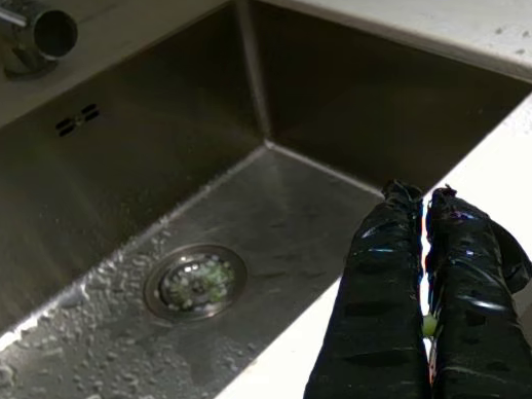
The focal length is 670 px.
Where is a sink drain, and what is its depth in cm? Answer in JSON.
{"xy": [198, 277], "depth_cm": 75.7}
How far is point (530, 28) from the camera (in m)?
0.65
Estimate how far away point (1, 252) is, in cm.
67.8
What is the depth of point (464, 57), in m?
0.65
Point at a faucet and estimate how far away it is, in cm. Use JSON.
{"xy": [34, 27], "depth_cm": 58.9}
